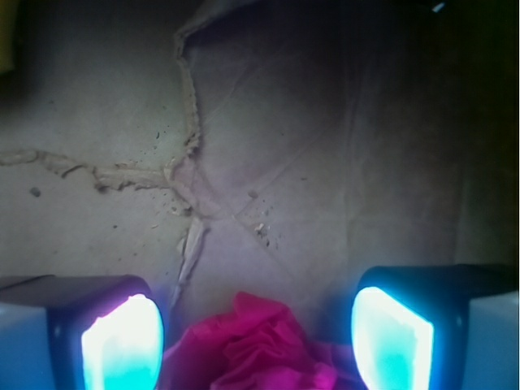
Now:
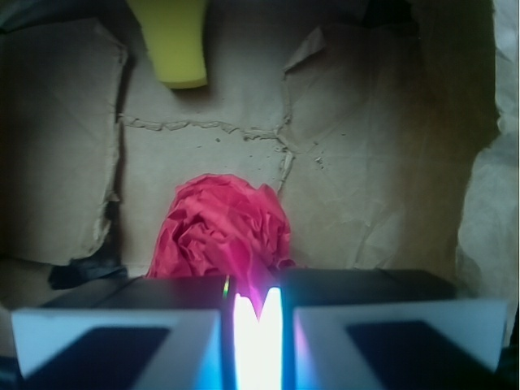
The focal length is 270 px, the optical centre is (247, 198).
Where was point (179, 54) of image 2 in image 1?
out of view
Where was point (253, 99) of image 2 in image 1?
[118, 104]
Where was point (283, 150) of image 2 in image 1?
[185, 213]
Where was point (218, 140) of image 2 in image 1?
[36, 192]
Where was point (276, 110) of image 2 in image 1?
[170, 127]
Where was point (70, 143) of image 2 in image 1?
out of view
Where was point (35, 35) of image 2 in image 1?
out of view
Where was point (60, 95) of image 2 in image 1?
out of view
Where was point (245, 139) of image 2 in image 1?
[102, 189]
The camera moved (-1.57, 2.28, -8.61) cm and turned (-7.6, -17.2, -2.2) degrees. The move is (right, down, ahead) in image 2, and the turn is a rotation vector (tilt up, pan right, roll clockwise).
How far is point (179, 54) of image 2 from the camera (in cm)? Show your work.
Same point in image 1: out of view, so can't triangulate
Depth by eye ≈ 13.3 cm
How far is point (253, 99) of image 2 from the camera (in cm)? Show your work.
Same point in image 1: (118, 104)
Lens distortion: small
Without the rotation = (118, 104) rotated by (7.6, 17.2, 2.2) degrees = (207, 69)
Disparity in x = 207 − 253 = -46 px
Pixels from centre = 207 − 247 = -40 px
Depth = (focal length × move right − pixels from centre × move ahead) / disparity = (270 × (-1.57) − (-40) × (-8.61)) / (-46) = (-423.9 − 344.4) / (-46) = -768.3 / (-46) = 16.7 cm
